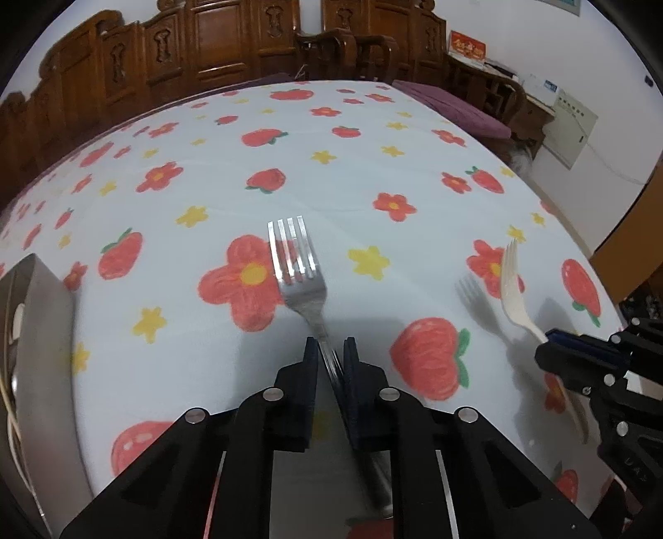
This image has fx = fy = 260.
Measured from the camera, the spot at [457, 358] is 132 millimetres away.
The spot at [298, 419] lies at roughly 73 millimetres from the camera.
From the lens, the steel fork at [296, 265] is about 156 millimetres away.
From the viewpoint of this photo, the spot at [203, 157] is 229 millimetres away.
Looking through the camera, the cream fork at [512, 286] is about 116 millimetres away.
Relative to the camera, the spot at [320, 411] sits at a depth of 114 millimetres.
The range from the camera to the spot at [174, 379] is 114 millimetres.
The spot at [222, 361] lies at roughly 123 millimetres from the camera.
